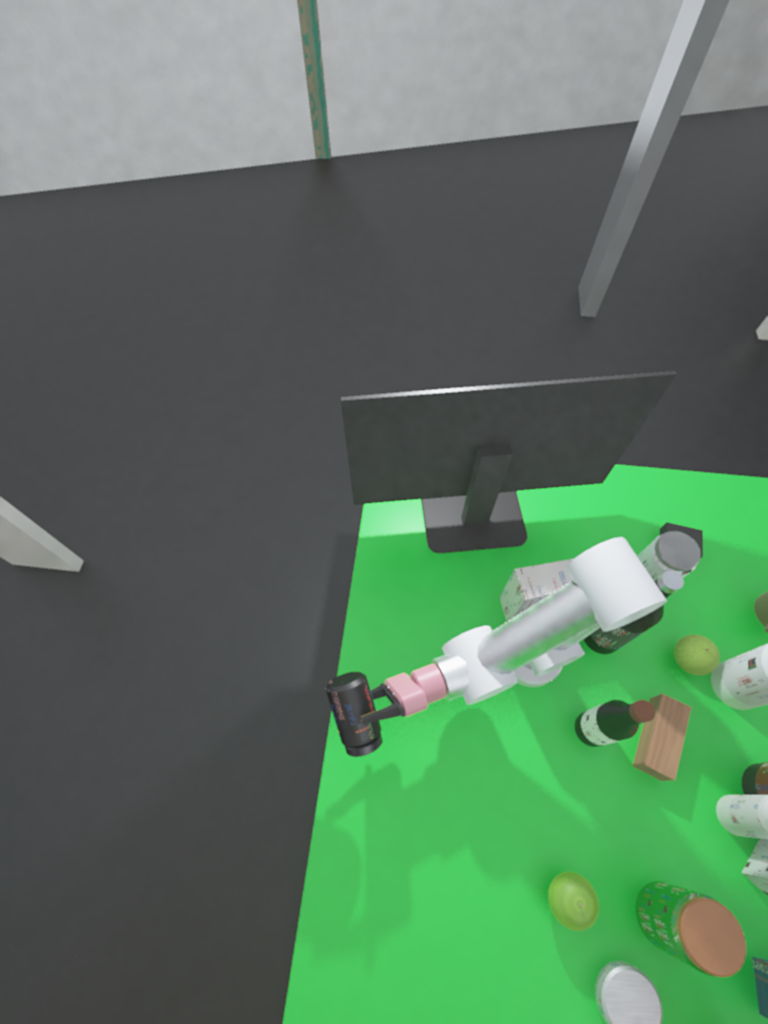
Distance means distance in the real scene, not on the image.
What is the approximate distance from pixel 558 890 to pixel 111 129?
357.7 centimetres

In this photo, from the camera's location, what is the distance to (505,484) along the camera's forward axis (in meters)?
1.054

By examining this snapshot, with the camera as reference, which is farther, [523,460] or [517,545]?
[517,545]

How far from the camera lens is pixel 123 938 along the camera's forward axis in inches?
51.51

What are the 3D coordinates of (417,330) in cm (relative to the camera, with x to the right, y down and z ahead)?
(14.8, -80.4, 231.9)

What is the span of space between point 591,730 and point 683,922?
261 mm

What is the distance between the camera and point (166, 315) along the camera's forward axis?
2.384 m

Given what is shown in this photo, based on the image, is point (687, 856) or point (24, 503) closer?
point (687, 856)

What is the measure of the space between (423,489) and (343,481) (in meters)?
0.935

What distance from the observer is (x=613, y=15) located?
267.2cm

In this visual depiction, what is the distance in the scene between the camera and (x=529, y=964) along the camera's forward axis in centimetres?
79.9

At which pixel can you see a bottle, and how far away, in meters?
[612,721], 0.814 meters

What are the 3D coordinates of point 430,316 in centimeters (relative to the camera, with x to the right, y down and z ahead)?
(21.0, -88.1, 236.0)

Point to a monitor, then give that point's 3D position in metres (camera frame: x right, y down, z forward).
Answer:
(482, 446), at (0.173, -0.115, 0.921)

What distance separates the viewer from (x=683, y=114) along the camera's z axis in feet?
10.384

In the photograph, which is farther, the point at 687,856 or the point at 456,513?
the point at 456,513

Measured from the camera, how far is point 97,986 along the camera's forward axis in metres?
1.265

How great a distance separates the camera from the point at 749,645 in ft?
3.368

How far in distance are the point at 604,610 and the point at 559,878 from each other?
1.503ft
